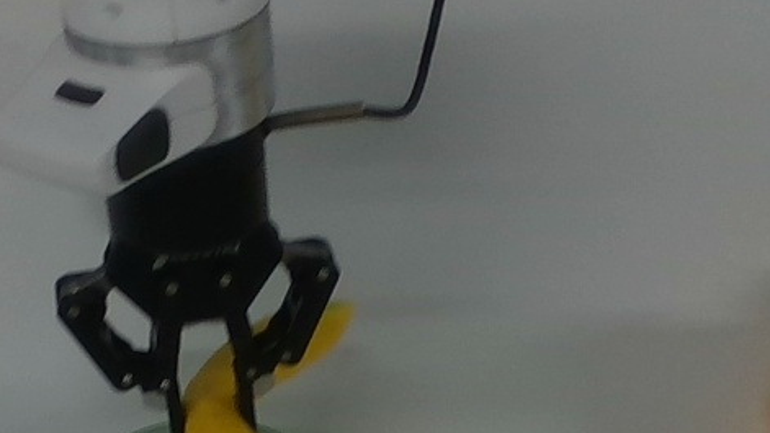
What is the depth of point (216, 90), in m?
0.588
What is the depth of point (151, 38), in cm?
57.5
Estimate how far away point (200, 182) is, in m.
0.620
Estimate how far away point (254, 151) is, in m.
0.630
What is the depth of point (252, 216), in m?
0.644
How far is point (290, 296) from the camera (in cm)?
70.6
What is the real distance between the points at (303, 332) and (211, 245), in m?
0.086
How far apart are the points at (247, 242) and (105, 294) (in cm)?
7.2
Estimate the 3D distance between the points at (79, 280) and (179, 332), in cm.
5.3
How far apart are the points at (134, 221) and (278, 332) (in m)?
0.111
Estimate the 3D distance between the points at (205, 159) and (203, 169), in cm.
0.4
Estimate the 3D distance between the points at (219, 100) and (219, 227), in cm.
6.3
